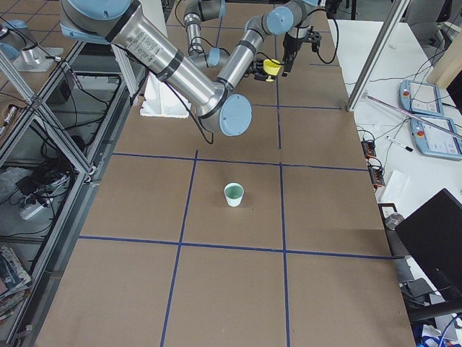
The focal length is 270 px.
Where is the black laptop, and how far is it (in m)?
(433, 232), 0.824 m
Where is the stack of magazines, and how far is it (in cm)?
(15, 280), 152.0 cm
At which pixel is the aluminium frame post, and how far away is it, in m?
(397, 11), 1.013 m
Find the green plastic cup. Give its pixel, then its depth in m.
(234, 191), 1.126 m
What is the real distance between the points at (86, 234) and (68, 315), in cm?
27.9
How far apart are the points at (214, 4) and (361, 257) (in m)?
1.432
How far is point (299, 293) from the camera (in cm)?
92.3
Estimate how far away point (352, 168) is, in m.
1.225
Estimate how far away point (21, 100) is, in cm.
150.0
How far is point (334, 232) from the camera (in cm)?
105.0
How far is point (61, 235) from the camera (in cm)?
187.6
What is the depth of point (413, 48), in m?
1.972
